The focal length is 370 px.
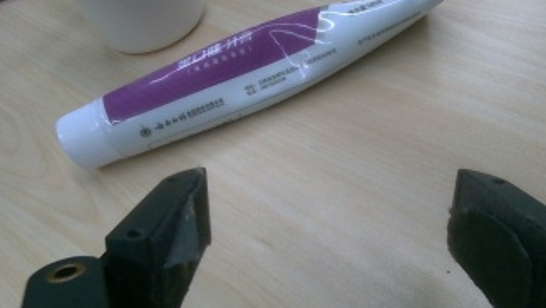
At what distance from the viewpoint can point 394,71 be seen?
0.596 ft

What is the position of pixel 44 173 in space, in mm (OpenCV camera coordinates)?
(-114, 10, 188)

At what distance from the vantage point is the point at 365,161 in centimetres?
15.5

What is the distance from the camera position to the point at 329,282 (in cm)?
12.9

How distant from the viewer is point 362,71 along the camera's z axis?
186 millimetres

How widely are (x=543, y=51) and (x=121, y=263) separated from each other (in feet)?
0.67

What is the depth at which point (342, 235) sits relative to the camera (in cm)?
13.8

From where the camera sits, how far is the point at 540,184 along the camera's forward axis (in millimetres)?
133

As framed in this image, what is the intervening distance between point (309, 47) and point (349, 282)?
10.3 cm

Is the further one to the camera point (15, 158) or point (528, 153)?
point (15, 158)

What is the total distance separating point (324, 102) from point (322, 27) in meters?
0.04

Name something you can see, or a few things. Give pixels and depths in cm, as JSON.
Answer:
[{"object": "tube", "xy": [262, 66], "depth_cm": 16.7}, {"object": "cup", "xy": [138, 2], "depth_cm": 20.0}]

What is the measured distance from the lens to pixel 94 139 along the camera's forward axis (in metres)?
0.16

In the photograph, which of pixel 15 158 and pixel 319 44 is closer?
pixel 319 44

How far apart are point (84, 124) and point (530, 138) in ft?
0.62

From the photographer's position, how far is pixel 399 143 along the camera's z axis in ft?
0.51

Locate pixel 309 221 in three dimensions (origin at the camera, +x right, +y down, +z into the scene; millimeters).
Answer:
(15, 27, 144)
